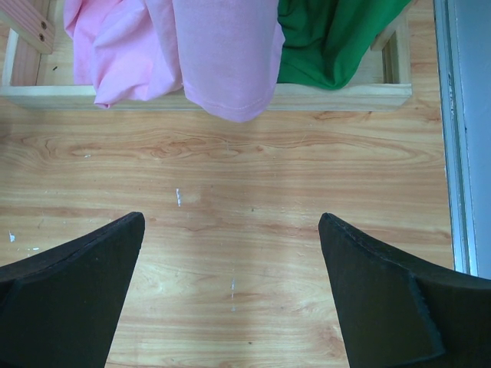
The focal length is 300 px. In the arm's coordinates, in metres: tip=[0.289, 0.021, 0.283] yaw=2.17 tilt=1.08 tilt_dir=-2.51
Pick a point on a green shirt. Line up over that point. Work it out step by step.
Green shirt: at (337, 38)
Going straight down, the gripper lands at: (250, 236)
Error right in the image: about 0.108 m
Error up in the image: about 0.227 m
Image right, in the arm's axes = (cos(yaw), sin(yaw)) = (cos(2.17), sin(2.17)) = (-0.564, 0.826)
Image up, in the arm's axes = (-sin(yaw), cos(yaw)) = (-0.826, -0.564)
Move = error right * image right + error up * image up = 0.108 * (-0.564, 0.826) + 0.227 * (-0.826, -0.564) = (-0.248, -0.039) m
New position = tip + move = (0.289, 0.021) + (-0.248, -0.039) = (0.041, -0.018) m
Length of the move = sqrt((-0.248)^2 + (-0.039)^2) = 0.251 m
Lined up already (within 0.02 m)? 0.251 >= 0.02, so no
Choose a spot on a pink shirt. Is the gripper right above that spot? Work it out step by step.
Pink shirt: at (222, 54)
Going straight down, the gripper lands at: (250, 236)
Error right in the image: about -0.009 m
Error up in the image: about 0.114 m
Image right, in the arm's axes = (cos(yaw), sin(yaw)) = (cos(2.17), sin(2.17)) = (-0.564, 0.826)
Image up, in the arm's axes = (-sin(yaw), cos(yaw)) = (-0.826, -0.564)
Move = error right * image right + error up * image up = -0.009 * (-0.564, 0.826) + 0.114 * (-0.826, -0.564) = (-0.089, -0.072) m
New position = tip + move = (0.289, 0.021) + (-0.089, -0.072) = (0.200, -0.051) m
Length of the move = sqrt((-0.089)^2 + (-0.072)^2) = 0.114 m
Lined up (within 0.02 m)? 0.114 >= 0.02, so no
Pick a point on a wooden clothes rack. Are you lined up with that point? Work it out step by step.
Wooden clothes rack: at (307, 97)
Going straight down, the gripper lands at: (250, 236)
Error right in the image: about 0.078 m
Error up in the image: about 0.184 m
Image right, in the arm's axes = (cos(yaw), sin(yaw)) = (cos(2.17), sin(2.17)) = (-0.564, 0.826)
Image up, in the arm's axes = (-sin(yaw), cos(yaw)) = (-0.826, -0.564)
Move = error right * image right + error up * image up = 0.078 * (-0.564, 0.826) + 0.184 * (-0.826, -0.564) = (-0.196, -0.039) m
New position = tip + move = (0.289, 0.021) + (-0.196, -0.039) = (0.093, -0.018) m
Length of the move = sqrt((-0.196)^2 + (-0.039)^2) = 0.200 m
Lined up (within 0.02 m)? 0.200 >= 0.02, so no
